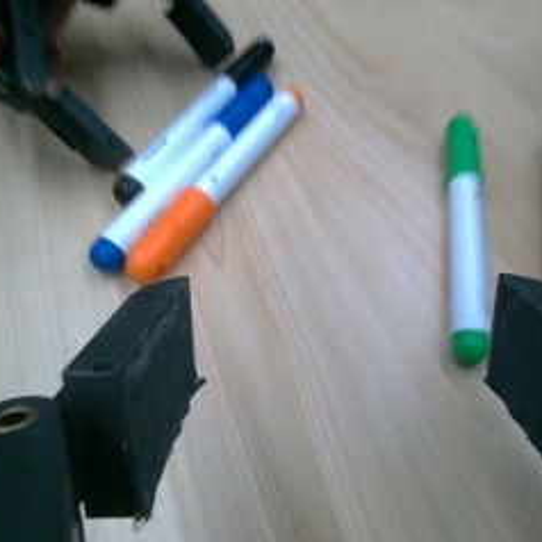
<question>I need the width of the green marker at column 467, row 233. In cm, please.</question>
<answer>roughly 1.5 centimeters</answer>
